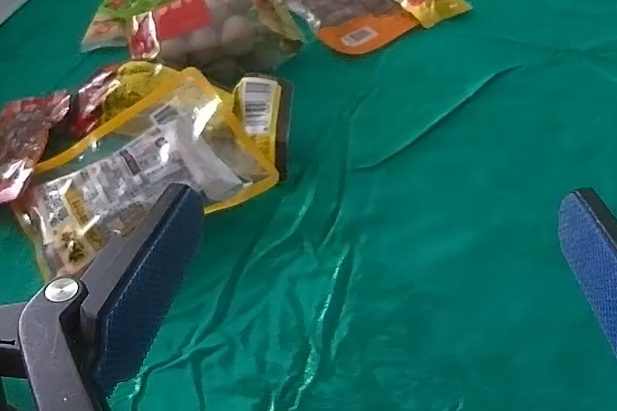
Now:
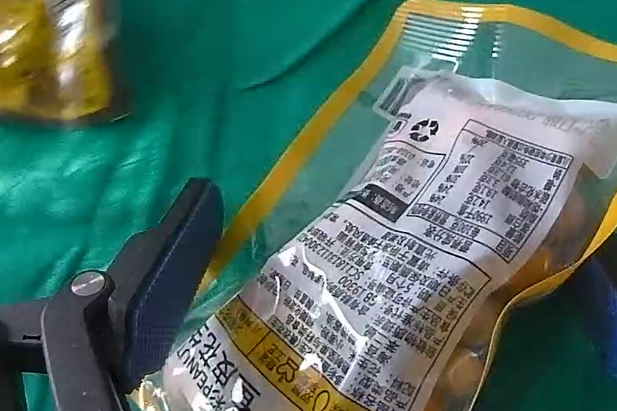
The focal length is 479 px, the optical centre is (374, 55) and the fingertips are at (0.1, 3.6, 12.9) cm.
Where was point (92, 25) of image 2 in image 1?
[273, 126]
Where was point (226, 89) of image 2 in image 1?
[343, 171]
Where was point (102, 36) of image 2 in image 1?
[277, 135]
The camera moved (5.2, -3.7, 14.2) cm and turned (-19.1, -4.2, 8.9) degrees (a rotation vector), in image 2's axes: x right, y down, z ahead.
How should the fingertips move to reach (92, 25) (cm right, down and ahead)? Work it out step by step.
In image 1: (273, 126)
Lens distortion: too large to triangulate
Depth by eye ≈ 13.4 cm
Right of the camera ≈ -9.0 cm
Down from the camera ≈ -1.0 cm
From the fingertips = (right, down, depth) − fingertips = (-9.0, -1.0, 13.4) − (0.1, 3.6, 12.9) = (-9.1, -4.6, 0.5) cm
Would the fingertips close on that exact spot? no
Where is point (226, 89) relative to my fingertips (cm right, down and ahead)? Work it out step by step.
In image 1: (343, 171)
Lens distortion: small
With the camera's turn undone = (343, 171) rotated by (19.1, 4.2, -8.9) degrees = (384, 10)
Disparity in x = 384 − 226 = 158 px
Pixels from centre = 384 − 374 = 10 px
Depth = (focal length × move right − pixels from centre × move ahead) ÷ disparity = (479 × 5.2 − 10 × 14.2) ÷ 158 = (2490.8 − 142) ÷ 158 = 2348.8 ÷ 158 = 14.9 cm
Right of the camera ≈ -4.8 cm
Down from the camera ≈ 1.1 cm
From the fingertips = (right, down, depth) − fingertips = (-4.8, 1.1, 14.9) − (0.1, 3.6, 12.9) = (-4.9, -2.5, 2.0) cm
Would the fingertips close on that exact spot? no
